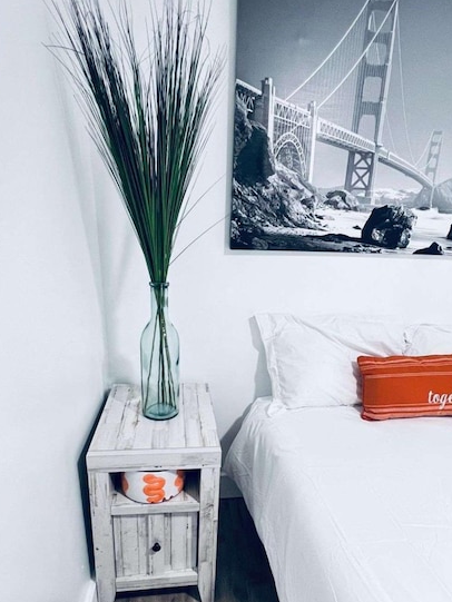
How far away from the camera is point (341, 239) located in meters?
1.71

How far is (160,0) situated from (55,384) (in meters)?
1.31

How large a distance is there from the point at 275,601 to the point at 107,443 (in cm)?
89

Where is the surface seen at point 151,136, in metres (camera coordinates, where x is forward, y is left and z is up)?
(1.22, 0.21, 0.45)

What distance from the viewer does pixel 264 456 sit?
1.41 meters

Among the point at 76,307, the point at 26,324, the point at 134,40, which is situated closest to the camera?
the point at 26,324

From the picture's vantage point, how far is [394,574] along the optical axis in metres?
0.84

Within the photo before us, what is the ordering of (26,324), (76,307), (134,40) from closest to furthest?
(26,324)
(76,307)
(134,40)

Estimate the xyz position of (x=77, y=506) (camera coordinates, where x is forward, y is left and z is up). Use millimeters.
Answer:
(1242, 475, -663)

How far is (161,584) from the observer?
1.33 meters

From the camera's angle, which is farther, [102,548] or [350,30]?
[350,30]

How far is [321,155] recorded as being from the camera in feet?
5.34

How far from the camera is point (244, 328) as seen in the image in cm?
177

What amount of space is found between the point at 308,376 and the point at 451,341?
0.66m

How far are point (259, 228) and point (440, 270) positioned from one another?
2.78 ft

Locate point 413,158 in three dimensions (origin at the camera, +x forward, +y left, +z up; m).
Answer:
(1.68, -0.73, 0.54)

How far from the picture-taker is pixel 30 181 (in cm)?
95

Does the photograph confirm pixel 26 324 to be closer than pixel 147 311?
Yes

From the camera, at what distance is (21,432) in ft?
2.68

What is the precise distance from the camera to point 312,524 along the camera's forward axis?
101cm

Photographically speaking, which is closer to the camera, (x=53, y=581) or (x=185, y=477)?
(x=53, y=581)

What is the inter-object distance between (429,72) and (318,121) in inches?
17.4

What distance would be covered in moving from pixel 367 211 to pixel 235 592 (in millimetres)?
1574
